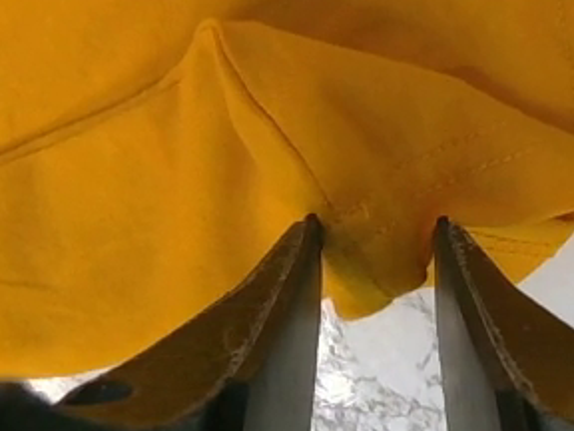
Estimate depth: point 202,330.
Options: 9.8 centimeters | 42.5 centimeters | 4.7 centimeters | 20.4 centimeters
9.8 centimeters
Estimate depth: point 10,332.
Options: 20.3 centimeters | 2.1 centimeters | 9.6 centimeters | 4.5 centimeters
20.3 centimeters
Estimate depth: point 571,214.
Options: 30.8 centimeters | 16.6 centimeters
16.6 centimeters
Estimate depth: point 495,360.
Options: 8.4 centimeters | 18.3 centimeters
8.4 centimeters
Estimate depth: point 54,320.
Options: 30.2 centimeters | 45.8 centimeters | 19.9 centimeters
19.9 centimeters
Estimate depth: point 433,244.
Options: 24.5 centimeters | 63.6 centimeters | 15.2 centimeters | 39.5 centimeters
15.2 centimeters
